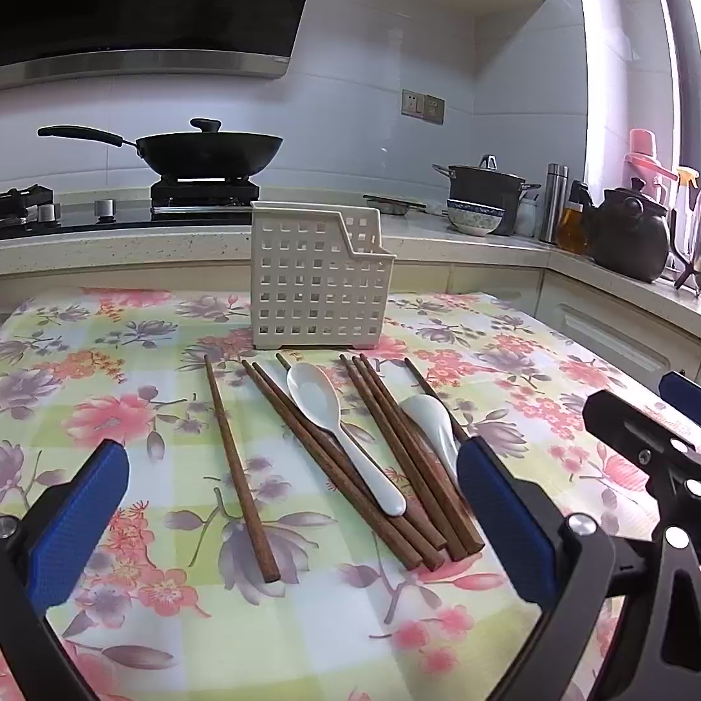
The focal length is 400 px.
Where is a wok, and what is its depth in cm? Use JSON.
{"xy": [210, 153], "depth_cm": 67.1}
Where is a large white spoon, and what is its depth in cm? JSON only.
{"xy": [311, 389], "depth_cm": 31.6}
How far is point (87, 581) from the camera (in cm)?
15.5
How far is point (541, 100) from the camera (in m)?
0.892
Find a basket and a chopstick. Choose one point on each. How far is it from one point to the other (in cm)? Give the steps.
Basket: pixel (321, 266), depth: about 39.1 cm
Chopstick: pixel (261, 545), depth: about 19.0 cm
Gap across the image: about 18.4 cm
Depth gap = 39.1 - 19.0 = 20.1 cm
Distance = sqrt(gap across the image^2 + depth gap^2) = sqrt(18.4^2 + 20.1^2) = 27.3 cm
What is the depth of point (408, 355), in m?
0.430
